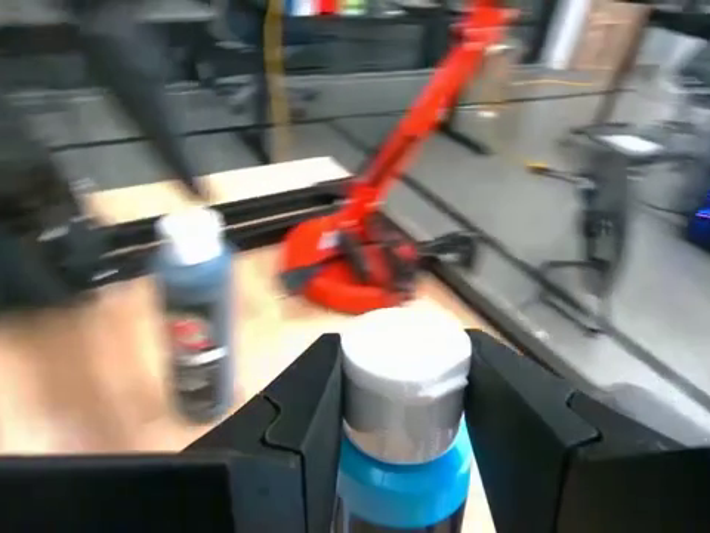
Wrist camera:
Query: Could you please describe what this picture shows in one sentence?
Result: A black gripper holds a blue bottle with a white cap above a light wooden table, with another bottle and a red stand nearby and a blurry indoor workspace behind.
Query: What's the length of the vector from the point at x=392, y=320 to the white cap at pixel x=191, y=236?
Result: Roughly 0.206 meters.
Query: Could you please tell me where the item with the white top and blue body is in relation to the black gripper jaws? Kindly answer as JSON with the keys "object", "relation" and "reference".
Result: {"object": "item with white top and blue body", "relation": "between", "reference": "black gripper jaws"}
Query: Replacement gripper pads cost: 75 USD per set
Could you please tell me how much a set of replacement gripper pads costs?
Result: 75 USD per set
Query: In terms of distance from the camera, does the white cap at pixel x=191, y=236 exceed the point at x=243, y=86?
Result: No.
